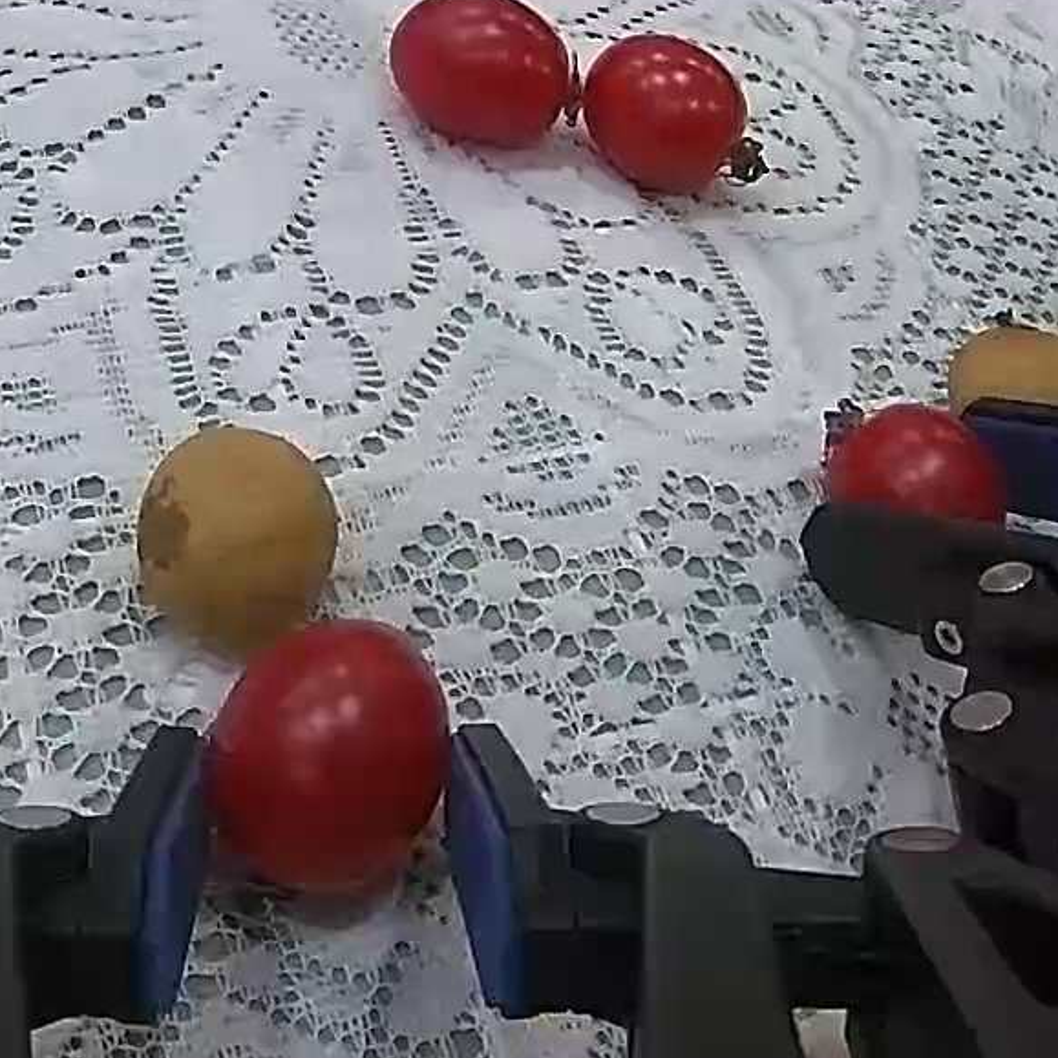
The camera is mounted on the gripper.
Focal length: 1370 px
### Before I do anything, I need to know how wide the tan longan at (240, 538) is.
0.027 metres.

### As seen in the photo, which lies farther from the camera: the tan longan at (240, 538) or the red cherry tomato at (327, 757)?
The tan longan.

